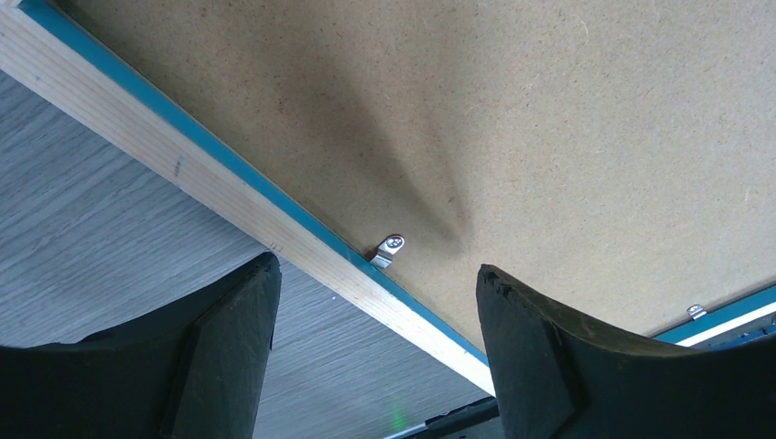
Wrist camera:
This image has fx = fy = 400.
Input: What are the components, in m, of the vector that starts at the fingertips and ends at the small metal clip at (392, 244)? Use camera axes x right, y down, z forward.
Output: (0.005, -0.009, 0.008)
